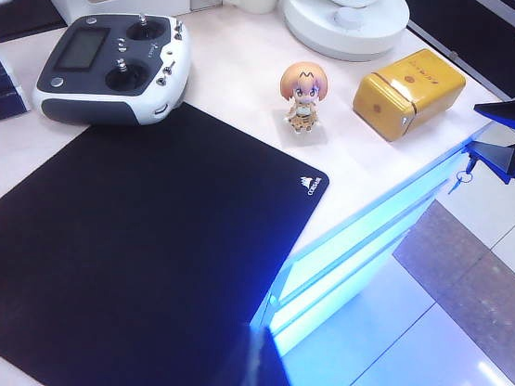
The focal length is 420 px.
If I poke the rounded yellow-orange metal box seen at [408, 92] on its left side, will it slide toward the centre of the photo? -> no
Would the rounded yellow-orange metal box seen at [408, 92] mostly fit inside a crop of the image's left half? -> no
